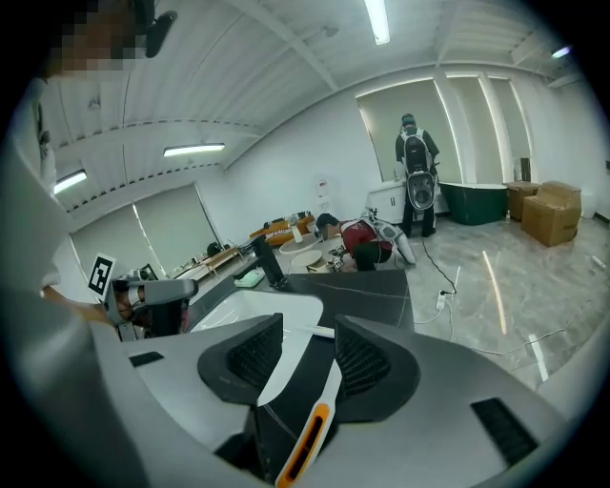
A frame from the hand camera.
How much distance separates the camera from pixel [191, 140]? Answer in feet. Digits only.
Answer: 6.5
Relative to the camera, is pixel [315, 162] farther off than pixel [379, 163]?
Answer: Yes.
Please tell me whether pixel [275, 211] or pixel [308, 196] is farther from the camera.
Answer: pixel [275, 211]
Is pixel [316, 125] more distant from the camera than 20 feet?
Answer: No.
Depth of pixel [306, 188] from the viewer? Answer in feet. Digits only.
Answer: 10.3
